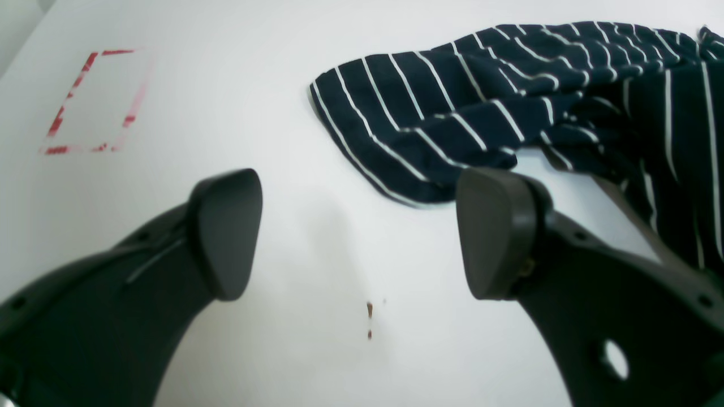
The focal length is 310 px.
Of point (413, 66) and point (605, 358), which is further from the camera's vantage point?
point (413, 66)

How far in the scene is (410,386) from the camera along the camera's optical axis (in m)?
0.18

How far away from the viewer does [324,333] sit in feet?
0.66

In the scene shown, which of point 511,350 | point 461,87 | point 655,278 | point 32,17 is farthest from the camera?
point 32,17

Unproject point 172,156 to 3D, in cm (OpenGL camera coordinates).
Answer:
(-18.1, 4.6, -28.2)

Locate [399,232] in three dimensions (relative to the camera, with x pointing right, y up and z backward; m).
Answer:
(0.024, -0.020, -0.234)

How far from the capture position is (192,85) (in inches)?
13.07

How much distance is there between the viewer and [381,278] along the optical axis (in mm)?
217

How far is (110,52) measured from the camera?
0.37 metres

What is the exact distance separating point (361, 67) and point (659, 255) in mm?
290

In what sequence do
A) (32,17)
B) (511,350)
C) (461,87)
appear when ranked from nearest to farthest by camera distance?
1. (511,350)
2. (461,87)
3. (32,17)

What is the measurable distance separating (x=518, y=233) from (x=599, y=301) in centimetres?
2.0

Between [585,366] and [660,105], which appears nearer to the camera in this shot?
[585,366]

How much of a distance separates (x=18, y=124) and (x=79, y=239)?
189mm

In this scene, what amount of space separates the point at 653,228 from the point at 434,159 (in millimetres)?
168

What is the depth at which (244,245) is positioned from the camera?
9.4cm

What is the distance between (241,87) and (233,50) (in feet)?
0.24

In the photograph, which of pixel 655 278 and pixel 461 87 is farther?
pixel 461 87

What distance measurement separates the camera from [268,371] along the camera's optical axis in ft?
0.63

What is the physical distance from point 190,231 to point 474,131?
21.4 cm

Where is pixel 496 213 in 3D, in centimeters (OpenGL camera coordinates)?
(3.3, -0.2, -7.8)

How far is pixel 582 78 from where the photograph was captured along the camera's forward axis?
24.1cm

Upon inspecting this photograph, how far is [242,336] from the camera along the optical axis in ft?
0.66
